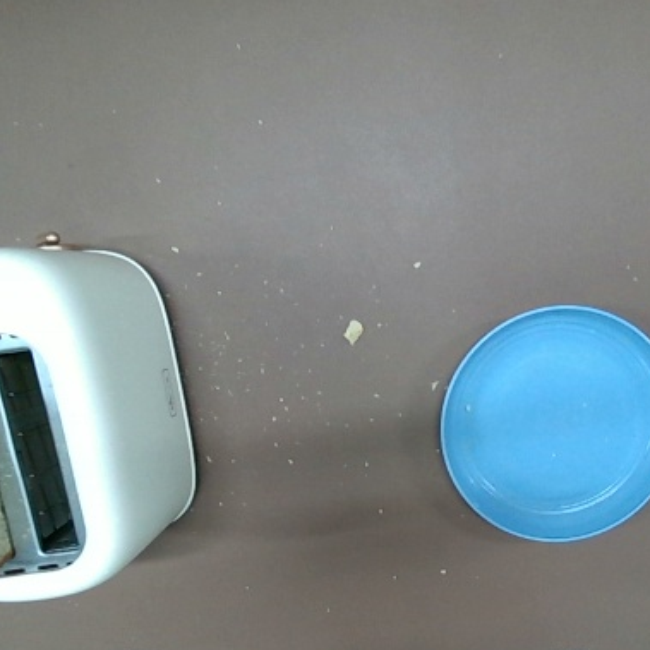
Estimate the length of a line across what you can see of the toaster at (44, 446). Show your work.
Physical size: about 21.5 cm
Edge pixels: (0, 248), (76, 591)
Apparent size = sqrt((76 - 0)^2 + (591 - 248)^2) = 351 px
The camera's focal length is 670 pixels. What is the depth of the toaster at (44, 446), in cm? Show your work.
Distance = focal length * physical size / apparent size = 670 * 21.5 / 351 = 41.0 cm
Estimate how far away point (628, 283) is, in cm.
54.7
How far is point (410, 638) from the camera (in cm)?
60.6
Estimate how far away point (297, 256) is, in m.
0.540
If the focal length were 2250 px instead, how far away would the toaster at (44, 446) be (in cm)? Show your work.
Distance = focal length * physical size / apparent size = 2250 * 21.5 / 351 = 137.8 cm
